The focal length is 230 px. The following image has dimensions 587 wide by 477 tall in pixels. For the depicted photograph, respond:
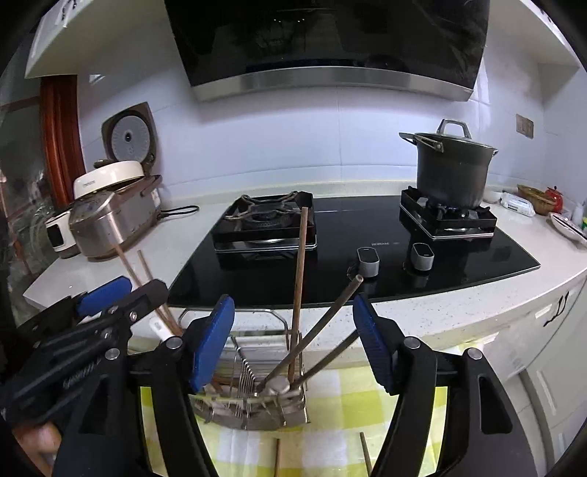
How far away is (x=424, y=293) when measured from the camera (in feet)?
0.995

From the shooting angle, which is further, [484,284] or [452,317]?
[484,284]

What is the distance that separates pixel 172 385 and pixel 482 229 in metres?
0.625

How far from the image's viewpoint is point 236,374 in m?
0.254

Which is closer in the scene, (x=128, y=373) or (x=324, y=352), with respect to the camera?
(x=128, y=373)

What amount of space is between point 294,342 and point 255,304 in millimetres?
120

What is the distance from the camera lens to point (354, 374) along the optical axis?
0.993 ft

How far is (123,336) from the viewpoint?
3.62 inches

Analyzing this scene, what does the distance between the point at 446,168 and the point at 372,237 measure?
0.229 meters

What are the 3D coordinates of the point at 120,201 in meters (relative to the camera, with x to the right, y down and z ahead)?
(-0.478, -0.111, 0.476)

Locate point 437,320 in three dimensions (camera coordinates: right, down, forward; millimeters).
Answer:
(198, 108, 255)

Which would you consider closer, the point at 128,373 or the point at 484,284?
the point at 128,373

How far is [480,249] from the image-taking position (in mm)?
377

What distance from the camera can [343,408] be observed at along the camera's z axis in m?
0.254

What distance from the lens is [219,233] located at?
43.5cm

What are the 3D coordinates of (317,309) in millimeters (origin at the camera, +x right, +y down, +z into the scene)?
(32, 95, 309)

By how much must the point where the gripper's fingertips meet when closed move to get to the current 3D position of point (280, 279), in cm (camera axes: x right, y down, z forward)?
(-2.5, 2.4, 24.4)

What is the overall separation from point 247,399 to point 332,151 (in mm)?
725

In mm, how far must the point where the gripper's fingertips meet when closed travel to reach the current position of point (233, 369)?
199

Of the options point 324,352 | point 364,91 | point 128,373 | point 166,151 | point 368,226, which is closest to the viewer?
point 128,373

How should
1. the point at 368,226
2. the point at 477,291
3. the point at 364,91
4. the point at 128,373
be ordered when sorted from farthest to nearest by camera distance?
1. the point at 364,91
2. the point at 368,226
3. the point at 477,291
4. the point at 128,373

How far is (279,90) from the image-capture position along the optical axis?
23.88 inches

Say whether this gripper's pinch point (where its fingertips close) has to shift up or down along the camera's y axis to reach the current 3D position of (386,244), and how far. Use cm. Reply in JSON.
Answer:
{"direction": "up", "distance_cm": 3.4}

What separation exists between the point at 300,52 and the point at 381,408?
0.774 m

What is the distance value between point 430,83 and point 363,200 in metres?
0.462

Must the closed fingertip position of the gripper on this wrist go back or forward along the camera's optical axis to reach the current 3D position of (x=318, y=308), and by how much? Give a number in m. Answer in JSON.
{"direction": "forward", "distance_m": 0.184}

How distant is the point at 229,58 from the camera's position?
17.43 inches
